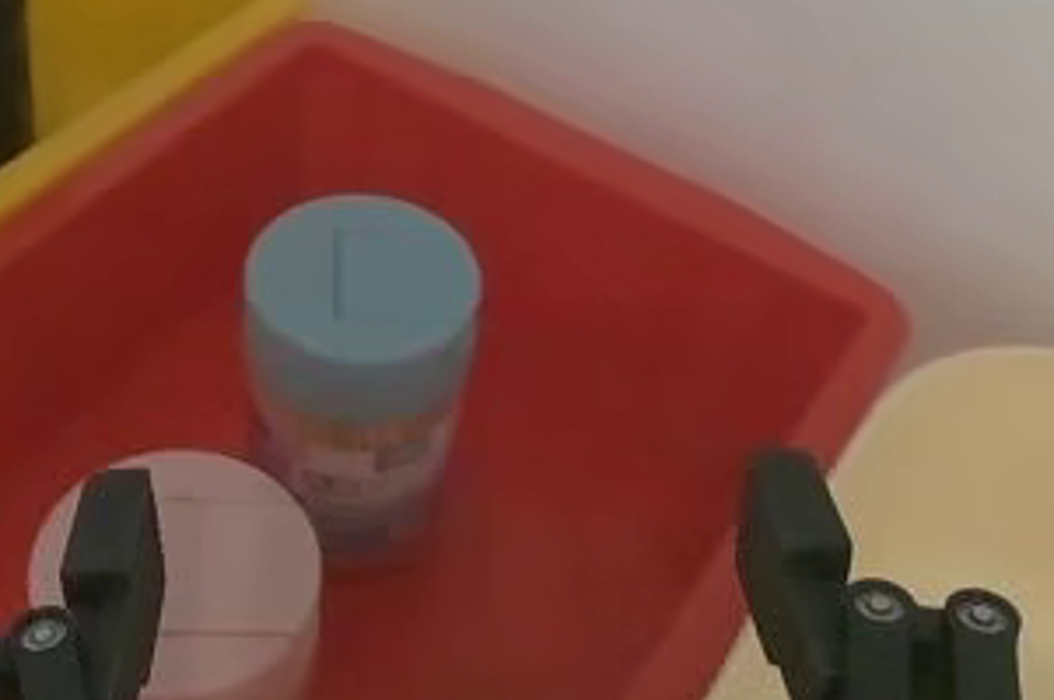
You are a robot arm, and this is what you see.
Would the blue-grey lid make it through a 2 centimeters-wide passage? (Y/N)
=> N
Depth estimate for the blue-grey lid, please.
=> 28.3 centimeters
